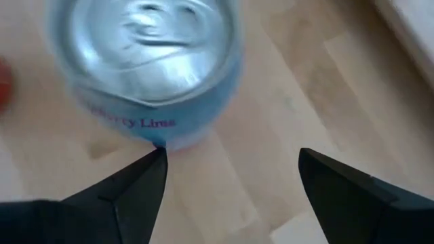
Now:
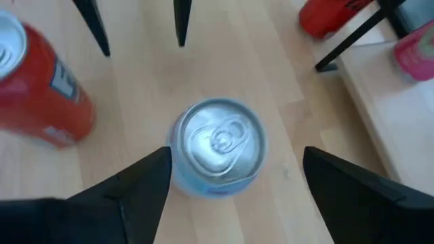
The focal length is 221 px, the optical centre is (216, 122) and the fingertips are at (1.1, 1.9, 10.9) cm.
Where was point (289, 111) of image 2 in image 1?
[278, 24]
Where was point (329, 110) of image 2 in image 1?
[332, 14]
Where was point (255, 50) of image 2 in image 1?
out of view
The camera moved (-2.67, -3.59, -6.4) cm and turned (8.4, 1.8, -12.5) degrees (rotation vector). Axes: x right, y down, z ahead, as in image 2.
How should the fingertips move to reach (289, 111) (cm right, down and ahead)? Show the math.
Same point in image 1: (278, 24)
Lens distortion: small
With the camera's turn undone = (278, 24) rotated by (-8.4, -1.8, 12.5) degrees = (283, 75)
Parallax in y = 75 - 111 = -36 px
Pixels from centre = 75 - 122 = -47 px
Depth = (focal length * move down - pixels from centre * move ahead) / parallax = (221 * (-3.59) - (-47) * (-6.4)) / (-36) = (-793.39 - 300.8) / (-36) = -1094.19 / (-36) = 30.4 cm
Right of the camera = (x - centre x) * depth / focal length = (289 - 216) * 30.4 / 221 = 10.0 cm
Down from the camera = (y - centre y) * depth / focal length = (111 - 122) * 30.4 / 221 = -1.5 cm
From the fingertips = (right, down, depth) - fingertips = (10.0, -1.5, 30.4) - (1.1, 1.9, 10.9) = (8.9, -3.4, 19.5) cm
Is that point where the fingertips would close? no
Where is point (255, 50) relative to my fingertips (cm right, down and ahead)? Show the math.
Same point in image 1: out of view, so can't triangulate
Depth by eye ≈ 31.8 cm
Right of the camera = (x - centre x) * depth / focal length = (255 - 216) * 31.8 / 221 = 5.6 cm
Down from the camera = (y - centre y) * depth / focal length = (50 - 122) * 31.8 / 221 = -10.4 cm
From the fingertips = (right, down, depth) - fingertips = (5.6, -10.4, 31.8) - (1.1, 1.9, 10.9) = (4.5, -12.3, 20.9) cm
Is that point where the fingertips would close? no
